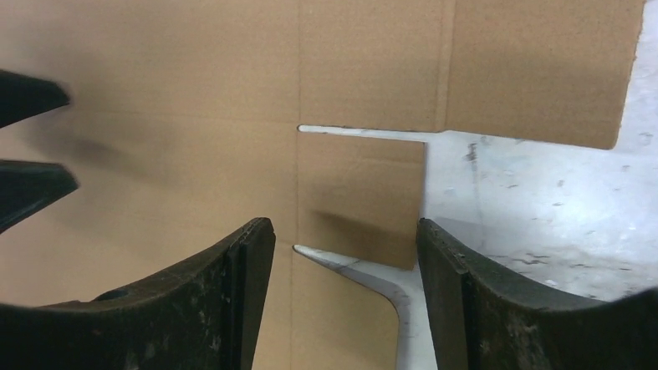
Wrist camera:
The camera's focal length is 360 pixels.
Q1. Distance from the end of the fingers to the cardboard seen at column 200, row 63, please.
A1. 108 millimetres.

